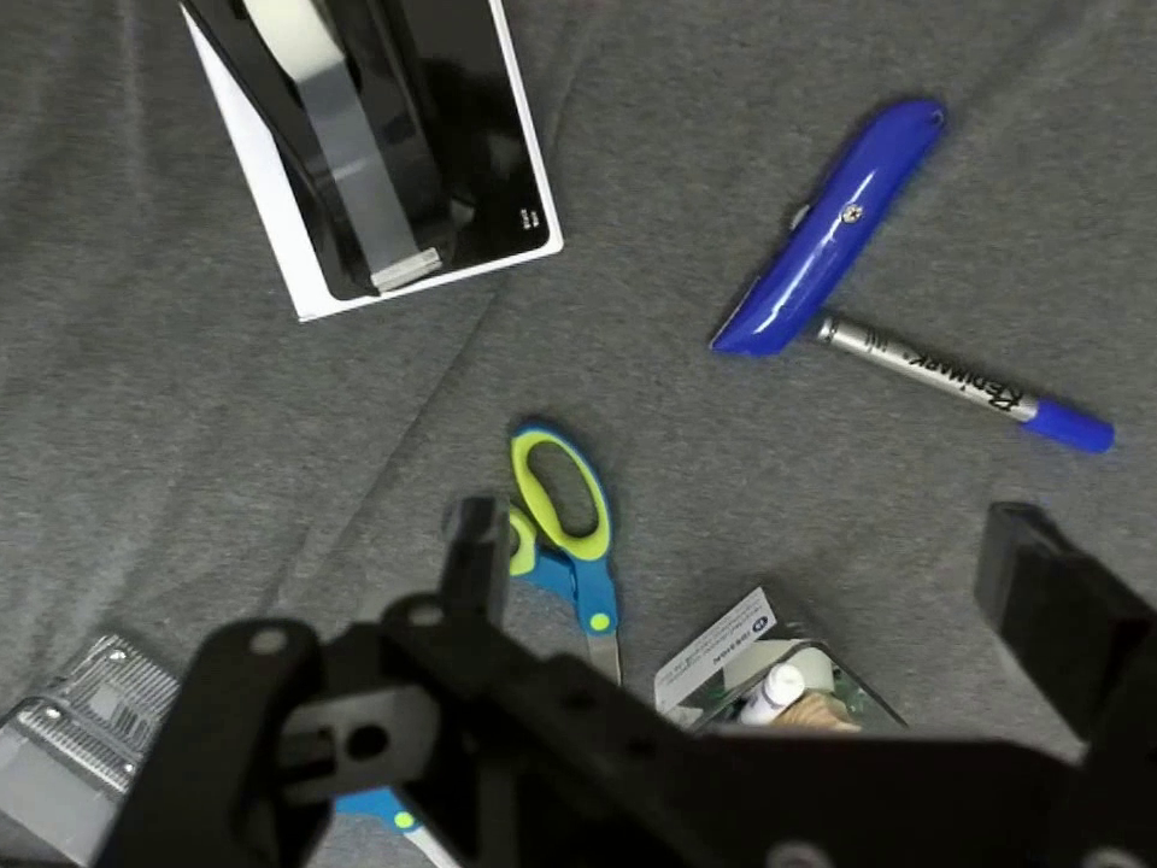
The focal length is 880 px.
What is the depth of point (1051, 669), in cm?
13.8
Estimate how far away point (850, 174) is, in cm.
38.7
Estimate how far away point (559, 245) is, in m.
0.393
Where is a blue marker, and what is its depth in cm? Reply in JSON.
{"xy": [1045, 417], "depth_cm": 42.4}
